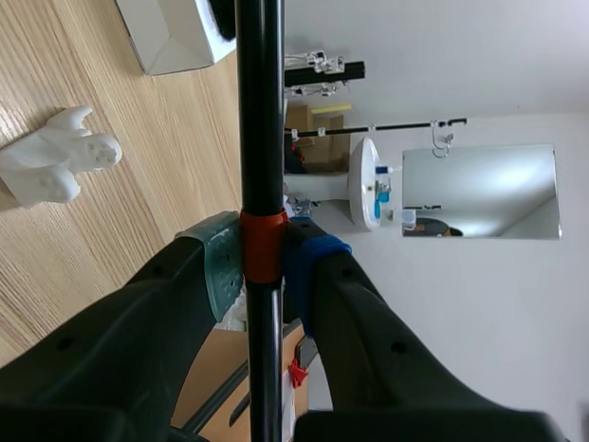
camera-to-point at (59, 209) distance (m): 0.28
measured depth of the rod @ (262, 106) (m): 0.10
the rod @ (262, 106) to the point at (456, 109) dist (m): 2.64
the point at (452, 152) range from camera (m): 2.49
range to the point at (110, 35) (m): 0.33
farther object (the point at (456, 109) | the point at (571, 311)): point at (456, 109)
camera depth of the point at (469, 272) (m): 2.30
depth to the point at (413, 242) (m): 2.45
